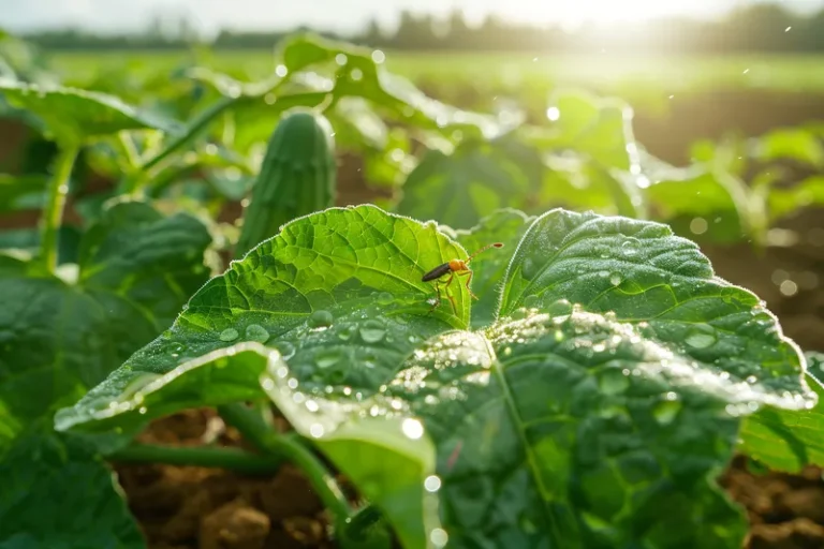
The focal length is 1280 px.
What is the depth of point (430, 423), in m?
0.23
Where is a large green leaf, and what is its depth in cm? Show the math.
Location: (653, 294)
Endpoints: (525, 236), (802, 362)
Apparent span = √((802 − 525)² + (362 − 236)²) = 304 px
True span ≈ 6.1 cm
Depth = focal length × true span / apparent span = 1280 × 6.1 / 304 = 25.7 cm
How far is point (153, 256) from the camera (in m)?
0.35
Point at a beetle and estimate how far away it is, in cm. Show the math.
Location: (453, 272)
Endpoints: (429, 310), (502, 242)
Apparent span = √((502 − 429)² + (310 − 242)²) = 100 px
True span ≈ 2.1 cm
Depth = focal length × true span / apparent span = 1280 × 2.1 / 100 = 26.9 cm
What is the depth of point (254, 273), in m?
0.27
